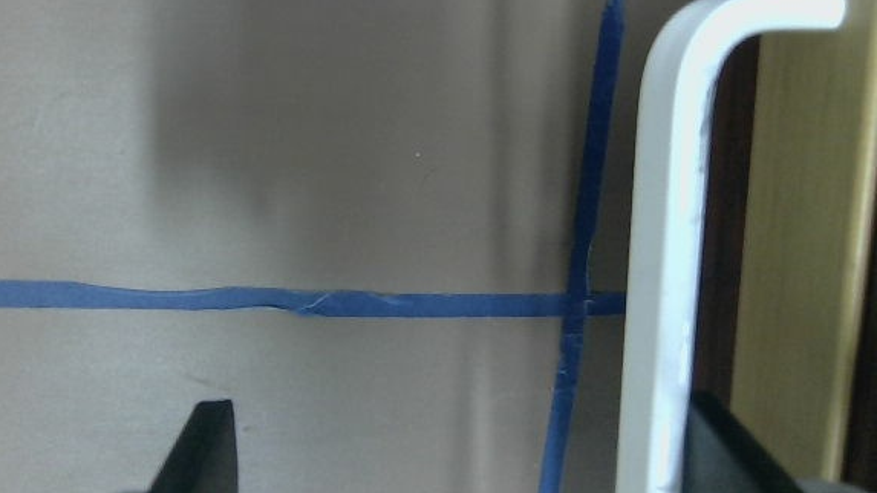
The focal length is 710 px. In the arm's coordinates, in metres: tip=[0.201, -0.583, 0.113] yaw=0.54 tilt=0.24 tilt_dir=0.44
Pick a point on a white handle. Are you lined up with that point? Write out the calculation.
White handle: pixel (691, 48)
Going straight down, the gripper lands at: (353, 265)
Gap right in the image ≈ 0.059 m
Gap up in the image ≈ 0.080 m
Image right, in the arm's axes = (cos(yaw), sin(yaw)) = (cos(0.54), sin(0.54)) = (0.858, 0.514)
Image up, in the arm's axes = (-sin(yaw), cos(yaw)) = (-0.514, 0.858)
Move = gap right × image right + gap up × image up = 0.059 × (0.858, 0.514) + 0.080 × (-0.514, 0.858) = (0.010, 0.099) m
Target = tip + move = (0.201, -0.583) + (0.010, 0.099) = (0.211, -0.484) m
Length of the move = √(0.010² + 0.099²) = 0.100 m
Lined up (within 0.02 m)? 0.100 ≥ 0.02, so no
